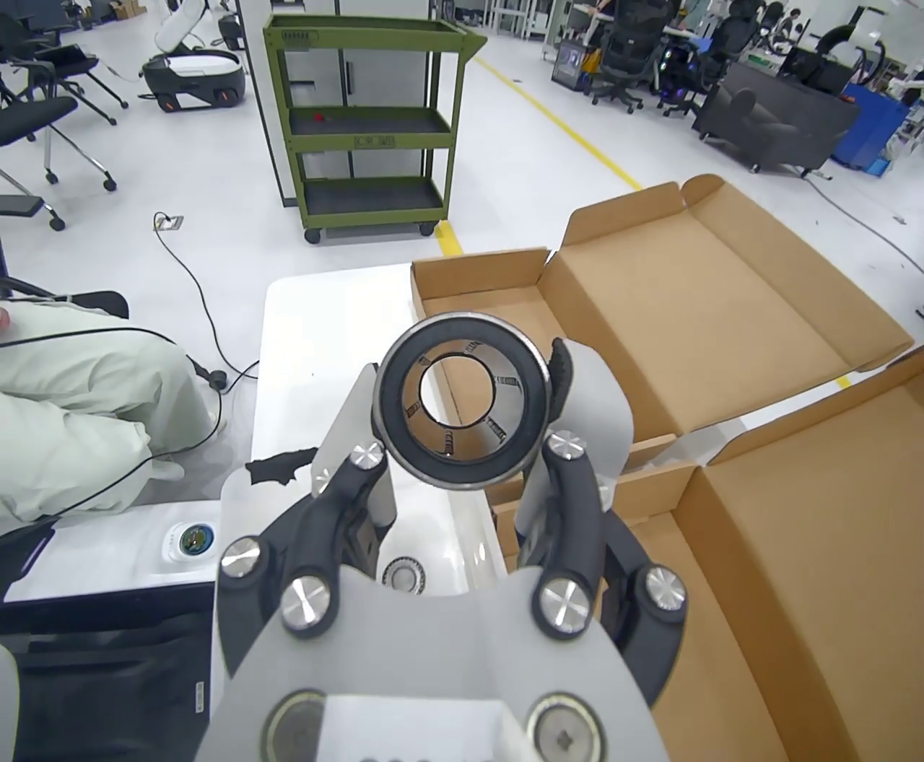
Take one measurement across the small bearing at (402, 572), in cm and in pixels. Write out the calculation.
Real size ≈ 3.6 cm
Edge pixels: (386, 568), (425, 579)
Size in pixels = √((425 − 386)² + (579 − 568)²) = 41 px
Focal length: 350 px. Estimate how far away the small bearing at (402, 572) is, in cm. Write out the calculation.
Distance from the camera = focal length × real size / size in pixels = 350 × 3.6 / 41 = 30.7 cm
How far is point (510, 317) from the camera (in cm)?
49.8
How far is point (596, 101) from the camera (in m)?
2.812
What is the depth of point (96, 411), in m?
0.582
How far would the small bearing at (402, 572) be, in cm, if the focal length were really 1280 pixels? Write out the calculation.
Distance from the camera = focal length × real size / size in pixels = 1280 × 3.6 / 41 = 112.4 cm
